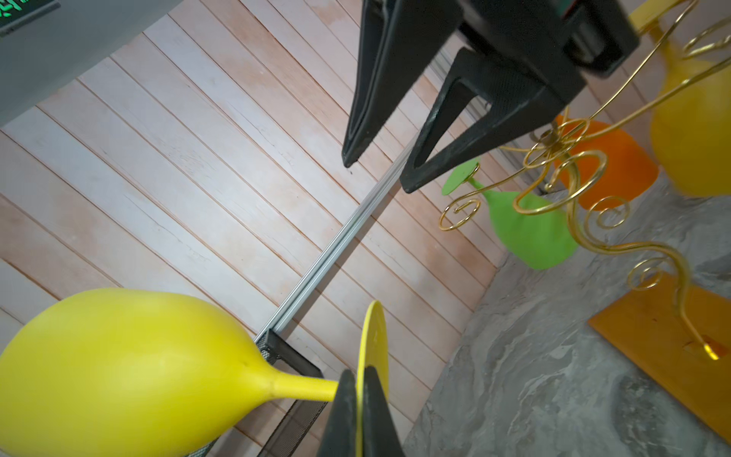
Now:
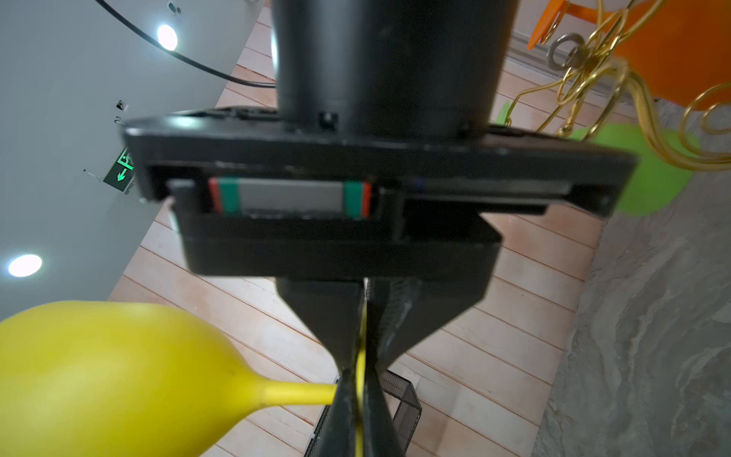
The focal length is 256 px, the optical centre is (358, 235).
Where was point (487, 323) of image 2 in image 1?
[396, 329]
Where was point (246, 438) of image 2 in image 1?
hidden
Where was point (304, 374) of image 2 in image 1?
hidden
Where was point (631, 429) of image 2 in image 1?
[482, 428]
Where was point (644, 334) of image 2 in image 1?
[506, 358]
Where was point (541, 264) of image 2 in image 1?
[449, 290]
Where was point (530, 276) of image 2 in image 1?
[438, 298]
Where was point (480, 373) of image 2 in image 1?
hidden
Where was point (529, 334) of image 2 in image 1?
[425, 345]
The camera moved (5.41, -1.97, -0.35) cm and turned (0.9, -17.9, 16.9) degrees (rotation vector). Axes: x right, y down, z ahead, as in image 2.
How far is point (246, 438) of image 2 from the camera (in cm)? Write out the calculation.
In image 1: hidden, so can't triangulate
Estimated depth ≈ 53.1 cm
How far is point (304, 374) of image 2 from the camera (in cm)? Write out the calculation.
In image 1: hidden, so can't triangulate
Estimated depth ≈ 55.0 cm
